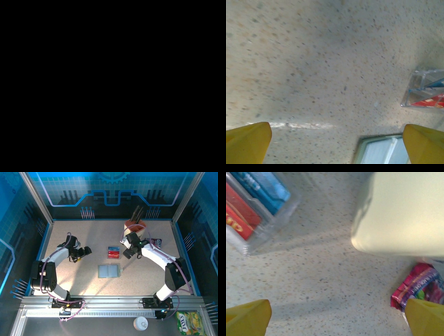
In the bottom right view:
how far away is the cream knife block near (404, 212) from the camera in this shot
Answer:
11.9 centimeters.
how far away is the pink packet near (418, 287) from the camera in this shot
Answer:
22.3 centimeters.
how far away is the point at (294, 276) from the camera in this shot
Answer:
18.5 centimeters.
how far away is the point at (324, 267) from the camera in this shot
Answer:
19.9 centimeters.
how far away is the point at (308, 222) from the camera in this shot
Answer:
19.0 centimeters.
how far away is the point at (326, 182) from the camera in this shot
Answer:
19.8 centimeters.
